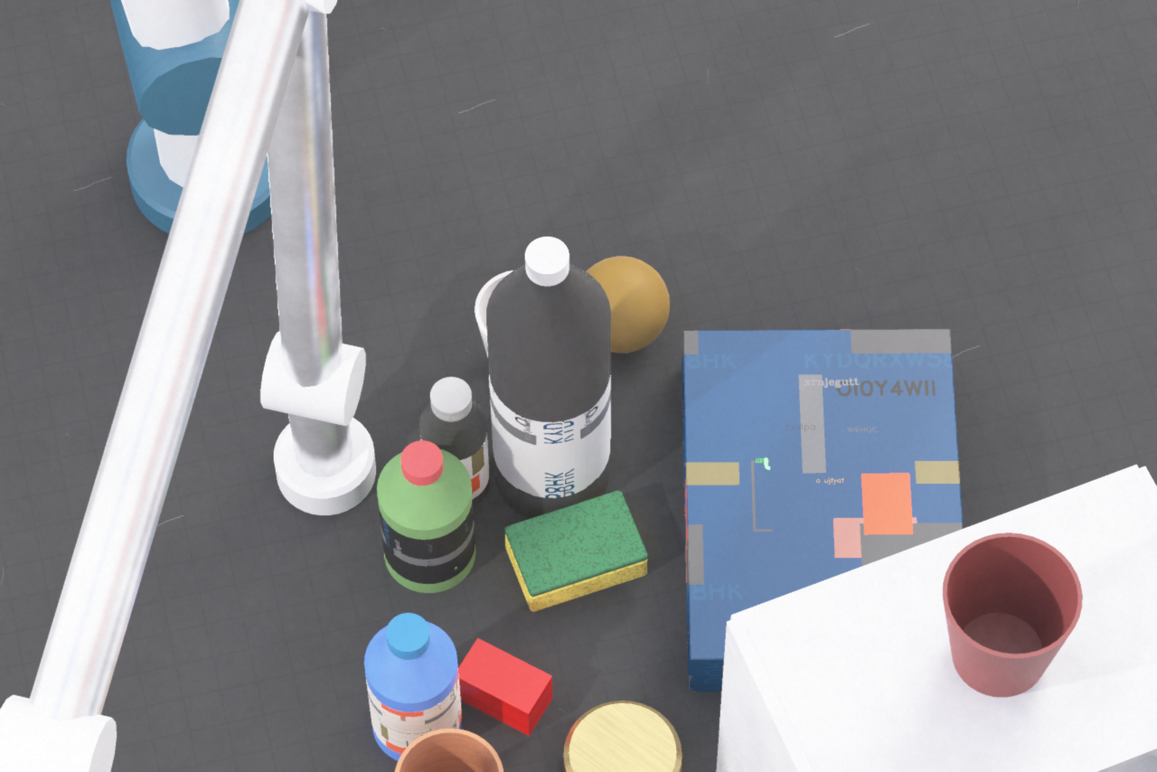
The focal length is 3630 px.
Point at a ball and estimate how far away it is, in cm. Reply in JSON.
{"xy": [633, 301], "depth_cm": 275.0}
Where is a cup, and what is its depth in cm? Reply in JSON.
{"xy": [1009, 611], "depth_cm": 235.7}
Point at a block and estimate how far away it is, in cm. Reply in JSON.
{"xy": [504, 686], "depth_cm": 262.5}
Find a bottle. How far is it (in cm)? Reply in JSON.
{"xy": [411, 682], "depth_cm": 253.8}
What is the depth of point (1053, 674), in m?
2.343
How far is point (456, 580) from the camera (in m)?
2.703
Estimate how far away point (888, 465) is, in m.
2.694
